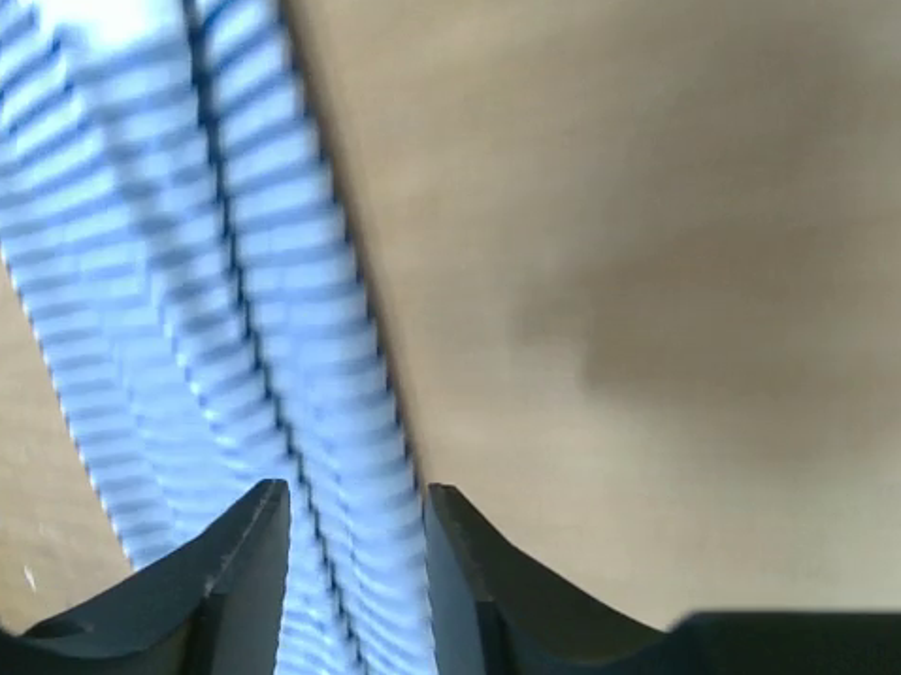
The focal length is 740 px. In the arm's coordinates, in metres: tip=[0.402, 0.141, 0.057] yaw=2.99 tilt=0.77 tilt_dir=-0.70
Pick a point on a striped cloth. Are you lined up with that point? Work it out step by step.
Striped cloth: at (119, 95)
Going straight down, the gripper lands at: (475, 412)
Offset right in the image ≈ -0.095 m
Offset up in the image ≈ 0.066 m
Image right, in the arm's axes = (cos(yaw), sin(yaw)) = (cos(2.99), sin(2.99)) = (-0.989, 0.151)
Image up, in the arm's axes = (-sin(yaw), cos(yaw)) = (-0.151, -0.989)
Move = offset right * image right + offset up * image up = -0.095 * (-0.989, 0.151) + 0.066 * (-0.151, -0.989) = (0.084, -0.080) m
New position = tip + move = (0.402, 0.141) + (0.084, -0.080) = (0.486, 0.061) m
Length of the move = sqrt(0.084^2 + (-0.080)^2) = 0.116 m
Lined up (within 0.02 m)? 0.116 >= 0.02, so no
